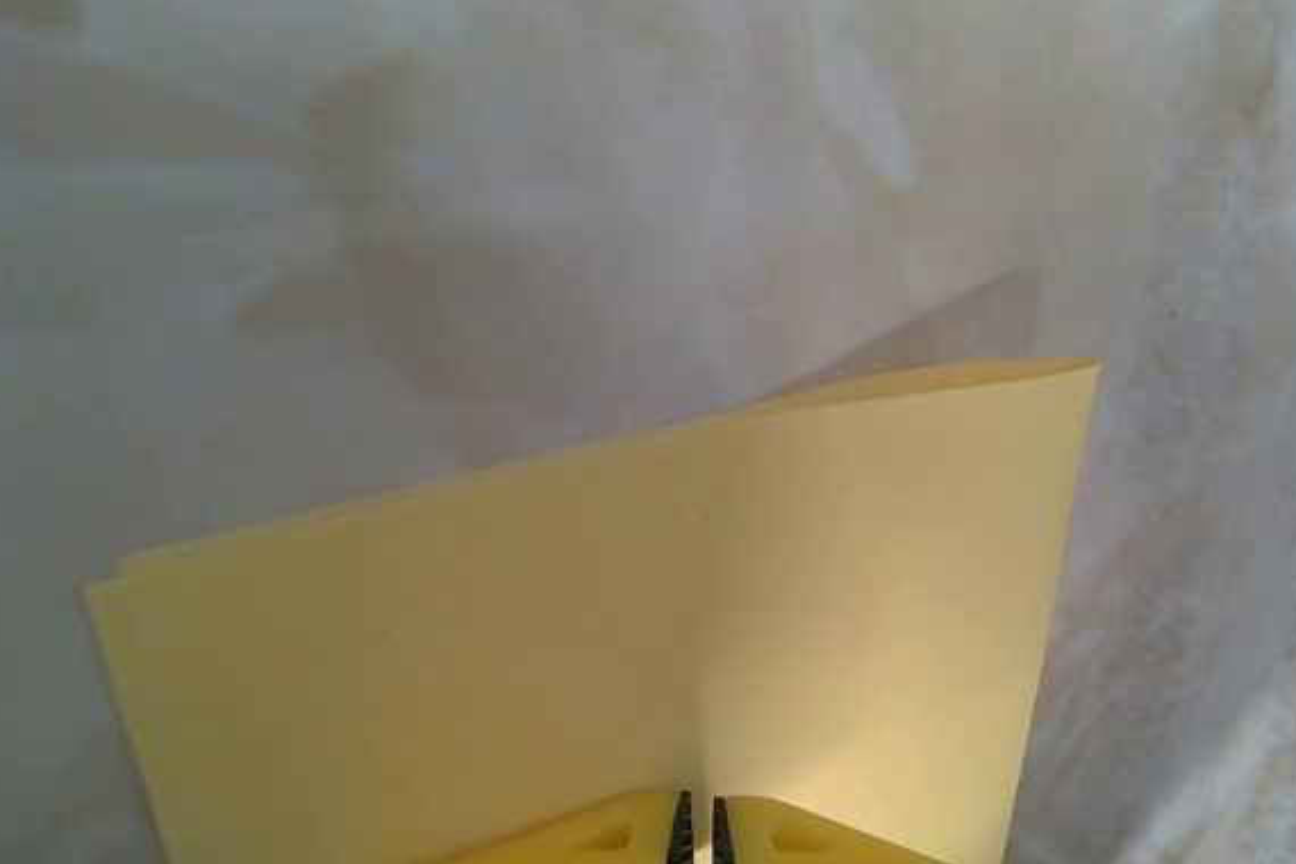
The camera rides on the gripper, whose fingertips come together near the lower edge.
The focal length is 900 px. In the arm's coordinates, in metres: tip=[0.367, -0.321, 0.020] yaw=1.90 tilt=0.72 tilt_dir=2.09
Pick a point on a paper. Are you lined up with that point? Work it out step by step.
Paper: pixel (787, 599)
Where the gripper would land if it went straight down: (687, 825)
Offset right in the image ≈ 0.012 m
Offset up in the image ≈ 0.023 m
Image right, in the arm's axes = (cos(yaw), sin(yaw)) = (cos(1.90), sin(1.90)) = (-0.323, 0.946)
Image up, in the arm's axes = (-sin(yaw), cos(yaw)) = (-0.946, -0.323)
Move = offset right * image right + offset up * image up = 0.012 * (-0.323, 0.946) + 0.023 * (-0.946, -0.323) = (-0.026, 0.004) m
Target = tip + move = (0.367, -0.321) + (-0.026, 0.004) = (0.341, -0.317) m
Distance to move = sqrt((-0.026)^2 + 0.004^2) = 0.026 m
Lined up (within 0.02 m)? 0.026 >= 0.02, so no
